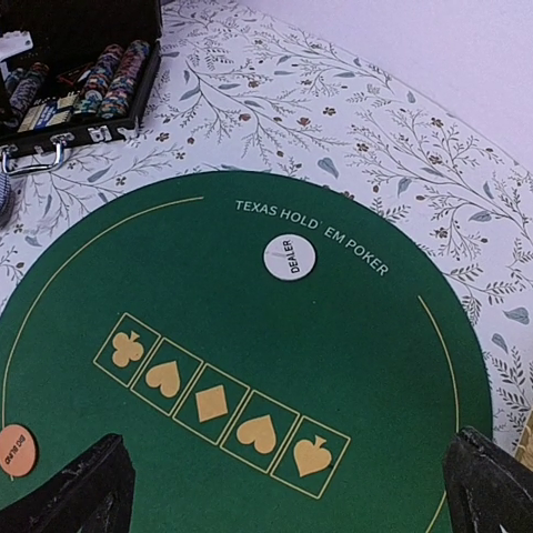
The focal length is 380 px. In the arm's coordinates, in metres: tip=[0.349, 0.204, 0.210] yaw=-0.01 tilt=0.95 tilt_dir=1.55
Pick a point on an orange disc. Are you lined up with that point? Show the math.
Orange disc: at (17, 450)
Where the gripper would land if lowered vertically: (284, 456)
Error right in the image ≈ -0.241 m
Error up in the image ≈ -0.019 m
Image right, in the arm's axes = (cos(yaw), sin(yaw)) = (cos(-0.01), sin(-0.01)) = (1.000, -0.010)
Image up, in the arm's axes = (-sin(yaw), cos(yaw)) = (0.010, 1.000)
Move = error right * image right + error up * image up = -0.241 * (1.000, -0.010) + (-0.019) * (0.010, 1.000) = (-0.241, -0.017) m
New position = tip + move = (0.349, 0.204) + (-0.241, -0.017) = (0.108, 0.187) m
Length of the move = sqrt((-0.241)^2 + (-0.017)^2) = 0.242 m
Lined up (within 0.02 m)? 0.242 >= 0.02, so no
